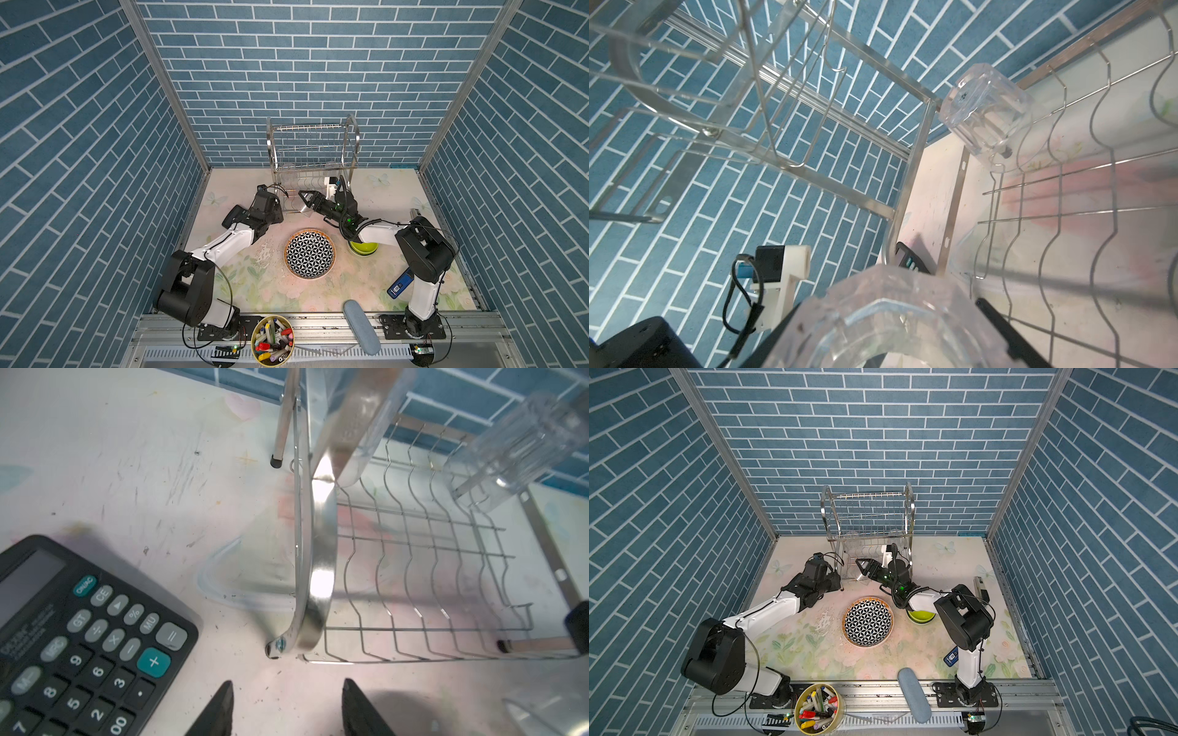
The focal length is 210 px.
Checking: how far is the spot at pixel [1038, 192] from my camera right now?
Answer: 25.2 cm
For this photo, is the spot at pixel [1107, 189] or the spot at pixel [815, 307] closer to the camera?
Answer: the spot at pixel [815, 307]
Estimate how far from the lens the spot at pixel [657, 255] is.
Answer: 46.1 cm
The spot at pixel [973, 115] and the spot at pixel [1003, 202]: which of them is farther from the lens?
Answer: the spot at pixel [1003, 202]
For this image, determine the depth of the spot at pixel [695, 102].
Answer: 52.4 cm
need distance the spot at pixel [973, 115] to the spot at pixel [657, 255]
Answer: 68.1 cm
